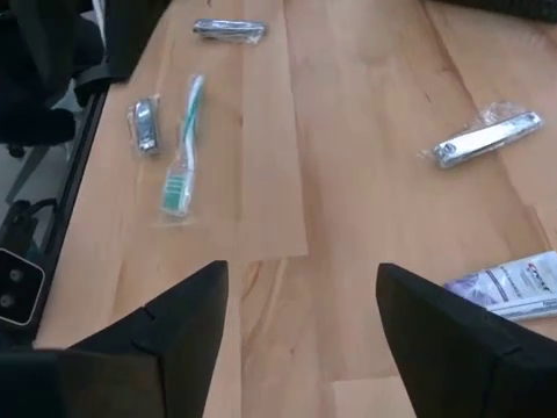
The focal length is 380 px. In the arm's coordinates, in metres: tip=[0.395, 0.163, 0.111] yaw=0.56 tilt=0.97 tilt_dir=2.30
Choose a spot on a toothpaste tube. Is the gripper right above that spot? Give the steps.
Toothpaste tube: at (526, 289)
Spot straight below the gripper: (343, 365)
Offset right in the picture ≈ 0.098 m
Offset up in the picture ≈ 0.030 m
Picture right, in the arm's axes = (cos(yaw), sin(yaw)) = (cos(0.56), sin(0.56)) = (0.847, 0.531)
Picture up, in the arm's axes = (-sin(yaw), cos(yaw)) = (-0.531, 0.847)
Move = offset right * picture right + offset up * picture up = 0.098 * (0.847, 0.531) + 0.030 * (-0.531, 0.847) = (0.067, 0.077) m
Goal = tip + move = (0.395, 0.163) + (0.067, 0.077) = (0.462, 0.240) m
Distance to move = sqrt(0.067^2 + 0.077^2) = 0.102 m
Lined up (within 0.02 m)? 0.102 >= 0.02, so no
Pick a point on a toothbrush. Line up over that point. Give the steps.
Toothbrush: at (180, 173)
Spot straight below the gripper: (343, 365)
Offset right in the picture ≈ -0.114 m
Offset up in the picture ≈ 0.146 m
Picture right, in the arm's axes = (cos(yaw), sin(yaw)) = (cos(0.56), sin(0.56)) = (0.847, 0.531)
Picture up, in the arm's axes = (-sin(yaw), cos(yaw)) = (-0.531, 0.847)
Move = offset right * picture right + offset up * picture up = -0.114 * (0.847, 0.531) + 0.146 * (-0.531, 0.847) = (-0.174, 0.063) m
Goal = tip + move = (0.395, 0.163) + (-0.174, 0.063) = (0.221, 0.226) m
Distance to move = sqrt((-0.174)^2 + 0.063^2) = 0.185 m
Lined up to begin with (within 0.02 m)? 0.185 >= 0.02, so no
